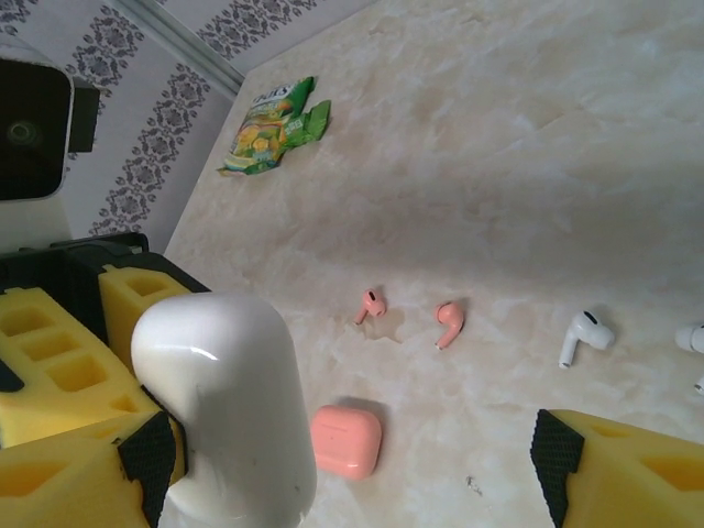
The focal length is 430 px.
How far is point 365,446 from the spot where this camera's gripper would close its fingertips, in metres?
0.206

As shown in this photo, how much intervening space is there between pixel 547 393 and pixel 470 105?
24.9cm

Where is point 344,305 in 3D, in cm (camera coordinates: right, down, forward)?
(-0.6, 3.2, 37.4)

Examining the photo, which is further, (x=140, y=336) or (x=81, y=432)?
(x=140, y=336)

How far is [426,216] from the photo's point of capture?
0.353 m

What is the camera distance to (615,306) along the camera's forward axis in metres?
0.232

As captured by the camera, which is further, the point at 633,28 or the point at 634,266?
the point at 633,28

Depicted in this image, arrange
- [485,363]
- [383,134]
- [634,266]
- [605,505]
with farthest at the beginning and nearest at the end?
[383,134], [485,363], [634,266], [605,505]

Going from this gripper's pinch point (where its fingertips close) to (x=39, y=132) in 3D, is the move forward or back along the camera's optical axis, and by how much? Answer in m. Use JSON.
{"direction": "forward", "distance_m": 0.028}

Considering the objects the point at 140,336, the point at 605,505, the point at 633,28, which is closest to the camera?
the point at 605,505

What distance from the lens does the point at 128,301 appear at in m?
0.125

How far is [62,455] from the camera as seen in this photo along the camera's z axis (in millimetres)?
70

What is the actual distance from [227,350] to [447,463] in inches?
8.40

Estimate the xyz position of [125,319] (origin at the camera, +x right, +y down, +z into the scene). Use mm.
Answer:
(-67, 15, 127)

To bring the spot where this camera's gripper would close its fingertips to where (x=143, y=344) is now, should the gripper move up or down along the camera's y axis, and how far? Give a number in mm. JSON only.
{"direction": "up", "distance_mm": 18}

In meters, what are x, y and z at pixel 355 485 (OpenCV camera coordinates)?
(0.002, 0.148, 0.294)

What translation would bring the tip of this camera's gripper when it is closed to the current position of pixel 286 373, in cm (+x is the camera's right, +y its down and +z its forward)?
(-1.5, -1.2, 0.3)

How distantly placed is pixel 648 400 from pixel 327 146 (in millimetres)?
399

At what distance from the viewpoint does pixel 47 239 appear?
14.1cm

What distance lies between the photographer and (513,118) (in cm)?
33.3

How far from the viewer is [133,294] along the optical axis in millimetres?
128

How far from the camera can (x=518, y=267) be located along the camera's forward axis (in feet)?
0.915

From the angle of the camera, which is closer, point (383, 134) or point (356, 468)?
point (356, 468)

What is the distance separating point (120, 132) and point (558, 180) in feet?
2.296

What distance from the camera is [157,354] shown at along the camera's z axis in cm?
9.5

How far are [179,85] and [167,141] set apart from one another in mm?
108

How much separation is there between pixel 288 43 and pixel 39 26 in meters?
0.367
